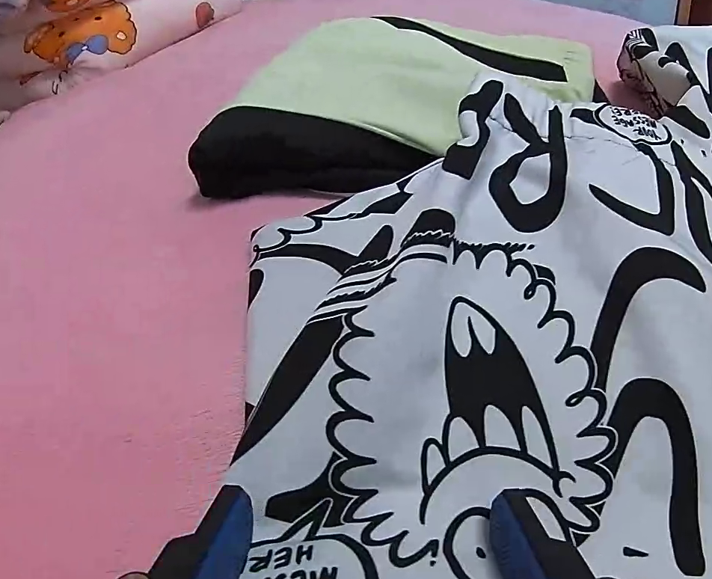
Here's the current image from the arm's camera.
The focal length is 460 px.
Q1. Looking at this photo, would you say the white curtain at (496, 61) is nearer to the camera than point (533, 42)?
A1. Not visible.

